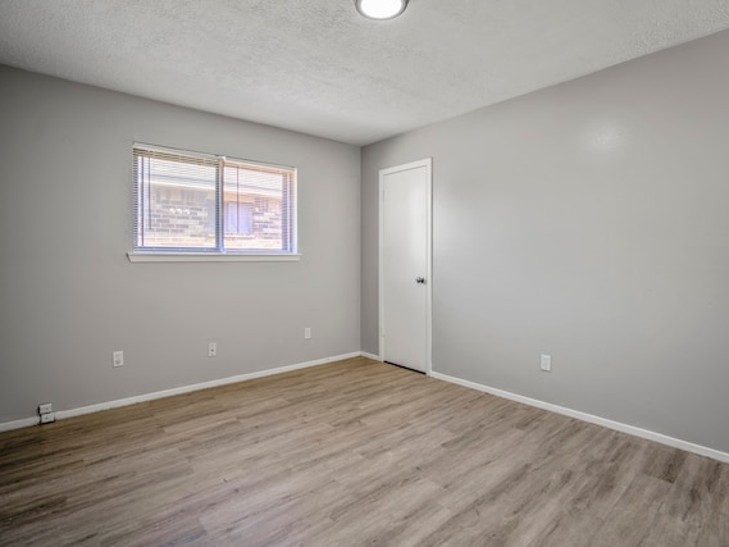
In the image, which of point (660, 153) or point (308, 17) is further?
point (660, 153)

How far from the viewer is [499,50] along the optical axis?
254 centimetres

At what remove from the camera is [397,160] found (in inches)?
172

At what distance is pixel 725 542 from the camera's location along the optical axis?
1706mm

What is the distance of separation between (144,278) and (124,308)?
28 cm

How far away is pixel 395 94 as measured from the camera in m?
3.20

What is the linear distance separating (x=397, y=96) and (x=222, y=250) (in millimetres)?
2119

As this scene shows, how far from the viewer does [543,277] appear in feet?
10.5

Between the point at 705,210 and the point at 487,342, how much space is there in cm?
181

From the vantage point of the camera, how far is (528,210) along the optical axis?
3284 millimetres

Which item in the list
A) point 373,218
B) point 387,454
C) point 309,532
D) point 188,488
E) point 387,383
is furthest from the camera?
point 373,218

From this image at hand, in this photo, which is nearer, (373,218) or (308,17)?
(308,17)

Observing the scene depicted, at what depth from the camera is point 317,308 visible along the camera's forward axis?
14.6ft

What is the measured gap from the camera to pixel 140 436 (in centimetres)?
265

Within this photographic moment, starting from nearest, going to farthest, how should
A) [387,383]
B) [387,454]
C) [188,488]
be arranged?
[188,488], [387,454], [387,383]

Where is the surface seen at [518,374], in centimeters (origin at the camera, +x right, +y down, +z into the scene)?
(131, 86, 335)

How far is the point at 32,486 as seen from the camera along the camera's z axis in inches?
81.2

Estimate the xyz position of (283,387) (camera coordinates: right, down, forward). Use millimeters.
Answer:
(-759, 1069, 3673)

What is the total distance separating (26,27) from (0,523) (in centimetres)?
264

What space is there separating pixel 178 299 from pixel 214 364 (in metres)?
0.71

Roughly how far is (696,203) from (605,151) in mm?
660

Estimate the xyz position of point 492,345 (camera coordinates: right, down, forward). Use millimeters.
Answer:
(1145, 642, 3528)

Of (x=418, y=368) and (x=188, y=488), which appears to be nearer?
(x=188, y=488)
